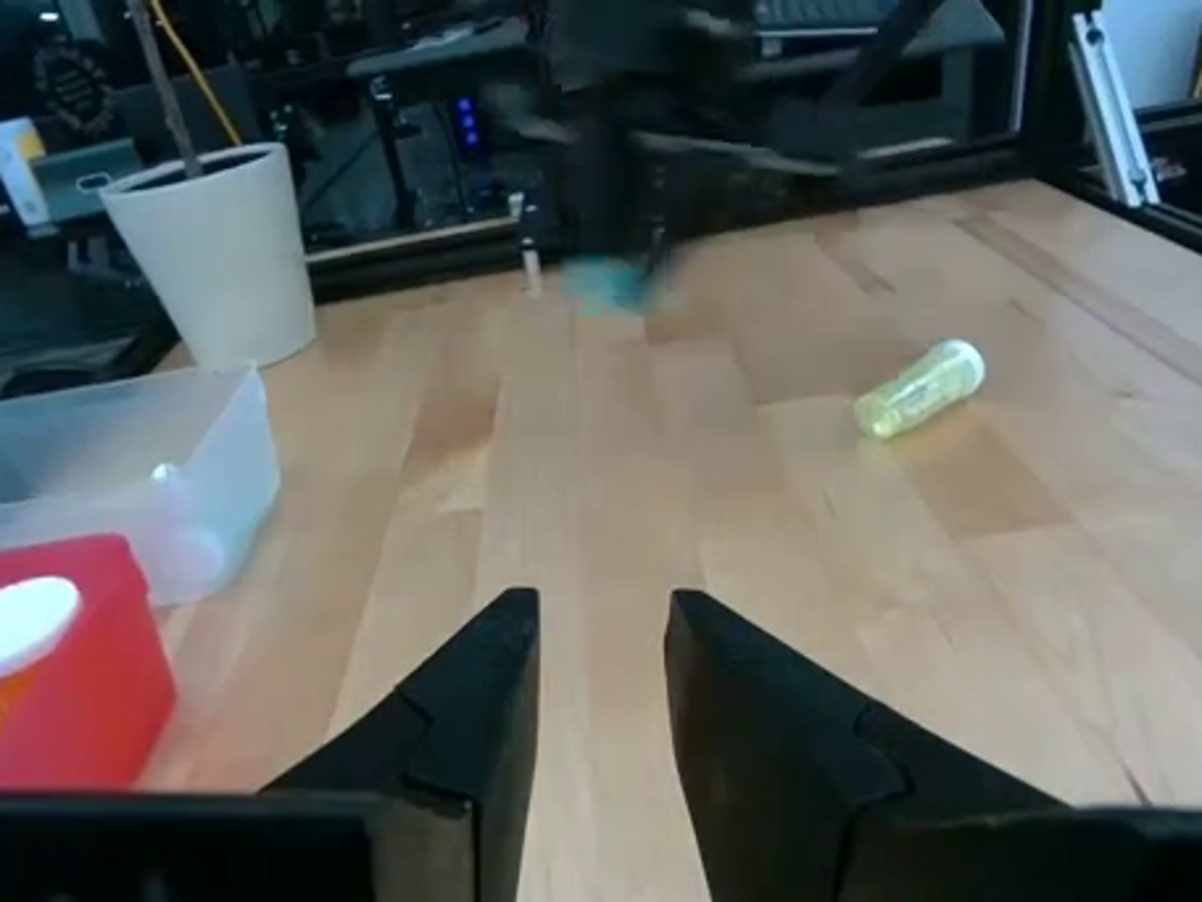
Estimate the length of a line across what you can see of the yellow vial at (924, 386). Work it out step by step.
Actual size ≈ 6.1 cm
Edges: (858, 424), (980, 355)
Size in pixels = √((980 − 858)² + (424 − 355)²) = 140 px
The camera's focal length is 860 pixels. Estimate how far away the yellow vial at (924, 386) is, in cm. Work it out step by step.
Distance = focal length × actual size / size in pixels = 860 × 6.1 / 140 = 37.5 cm
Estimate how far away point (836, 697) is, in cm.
7.4
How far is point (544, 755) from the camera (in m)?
0.263
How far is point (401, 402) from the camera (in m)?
0.502
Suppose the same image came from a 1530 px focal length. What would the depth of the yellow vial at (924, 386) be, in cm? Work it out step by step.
Distance = focal length × actual size / size in pixels = 1530 × 6.1 / 140 = 66.7 cm
